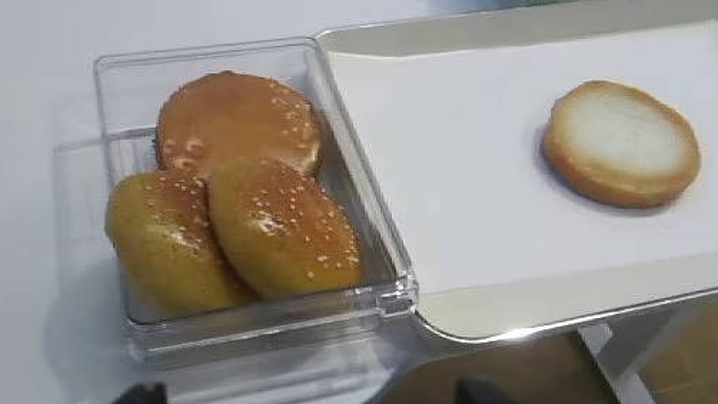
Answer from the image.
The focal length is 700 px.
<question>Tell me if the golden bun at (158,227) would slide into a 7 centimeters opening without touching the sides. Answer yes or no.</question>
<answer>yes</answer>
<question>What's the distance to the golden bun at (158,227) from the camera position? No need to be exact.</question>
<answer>30 centimeters</answer>
